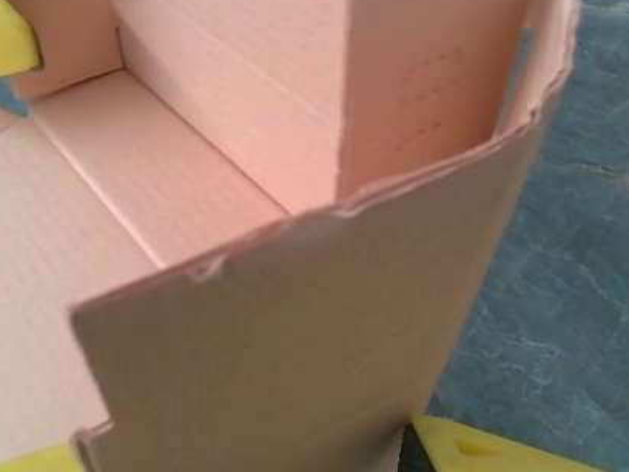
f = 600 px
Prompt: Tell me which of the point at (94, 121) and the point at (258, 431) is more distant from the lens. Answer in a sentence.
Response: In terms of distance to the camera, between the point at (94, 121) and the point at (258, 431) the larger belongs to the point at (94, 121).

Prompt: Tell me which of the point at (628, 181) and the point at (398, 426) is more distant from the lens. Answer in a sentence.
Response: In terms of distance to the camera, between the point at (628, 181) and the point at (398, 426) the larger belongs to the point at (628, 181).

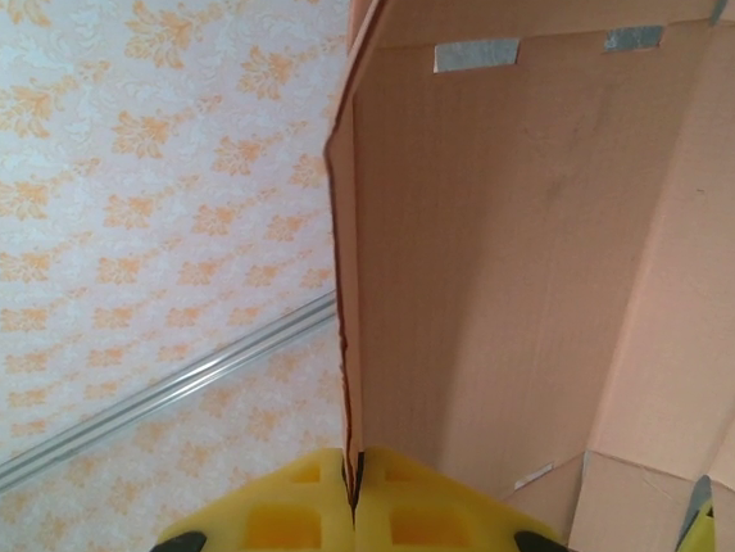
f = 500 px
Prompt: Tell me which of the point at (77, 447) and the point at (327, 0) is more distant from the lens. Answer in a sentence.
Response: In terms of distance to the camera, between the point at (77, 447) and the point at (327, 0) the larger belongs to the point at (77, 447).

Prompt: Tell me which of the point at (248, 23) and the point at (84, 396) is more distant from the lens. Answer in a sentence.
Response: In terms of distance to the camera, between the point at (248, 23) and the point at (84, 396) the larger belongs to the point at (84, 396).

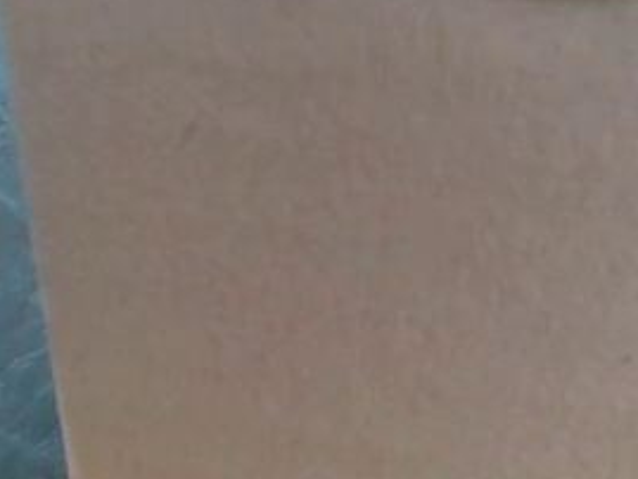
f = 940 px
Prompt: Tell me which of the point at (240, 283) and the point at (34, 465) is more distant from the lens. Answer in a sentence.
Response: In terms of distance to the camera, between the point at (240, 283) and the point at (34, 465) the larger belongs to the point at (34, 465).

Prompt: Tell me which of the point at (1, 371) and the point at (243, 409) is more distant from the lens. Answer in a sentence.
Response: In terms of distance to the camera, between the point at (1, 371) and the point at (243, 409) the larger belongs to the point at (1, 371).

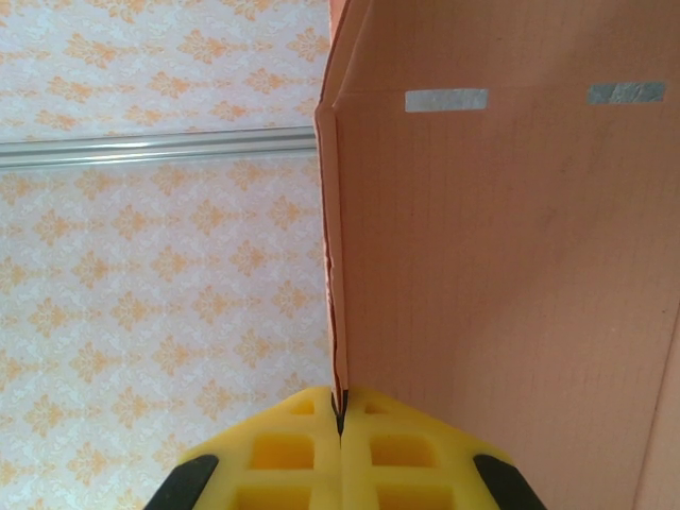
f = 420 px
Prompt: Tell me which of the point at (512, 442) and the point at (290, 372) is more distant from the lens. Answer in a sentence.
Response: In terms of distance to the camera, between the point at (512, 442) and the point at (290, 372) the larger belongs to the point at (290, 372).

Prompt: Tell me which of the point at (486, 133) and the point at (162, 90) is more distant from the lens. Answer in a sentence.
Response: In terms of distance to the camera, between the point at (486, 133) and the point at (162, 90) the larger belongs to the point at (162, 90).

